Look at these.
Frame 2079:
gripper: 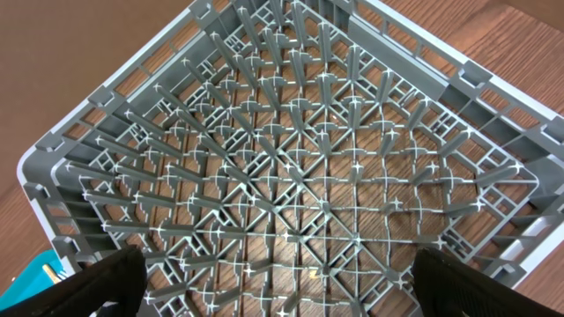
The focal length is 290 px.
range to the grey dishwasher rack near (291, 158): 0.400m.
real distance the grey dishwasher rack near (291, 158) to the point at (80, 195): 0.332m.
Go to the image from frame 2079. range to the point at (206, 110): 0.446m.
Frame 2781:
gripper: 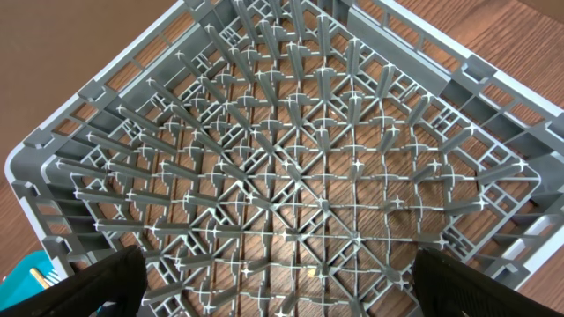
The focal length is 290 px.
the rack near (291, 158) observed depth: 0.388m.
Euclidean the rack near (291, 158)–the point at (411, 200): 0.161m.
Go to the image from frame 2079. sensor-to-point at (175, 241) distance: 0.401m.
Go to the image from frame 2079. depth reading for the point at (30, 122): 0.456m.
